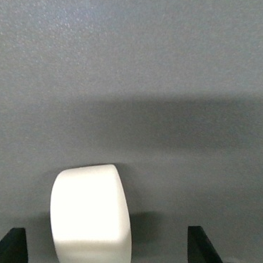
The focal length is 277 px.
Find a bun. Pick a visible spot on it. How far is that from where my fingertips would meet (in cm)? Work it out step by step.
Where the fingertips would meet: pixel (108, 244), depth ≈ 16.4 cm
Bun: pixel (91, 231), depth ≈ 13.4 cm
Ahead = object depth − fingertip depth = 13.4 − 16.4 = -3.0 cm
Right of the fingertips ≈ -0.6 cm
Down from the fingertips ≈ -1.8 cm
Straight-line distance = √(ahead² + right² + down²) = √((-3.0)² + (-0.6)² + (-1.8)²) = 3.5 cm
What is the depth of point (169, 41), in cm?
14.2
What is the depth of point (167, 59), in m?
0.144
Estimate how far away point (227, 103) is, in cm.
15.0
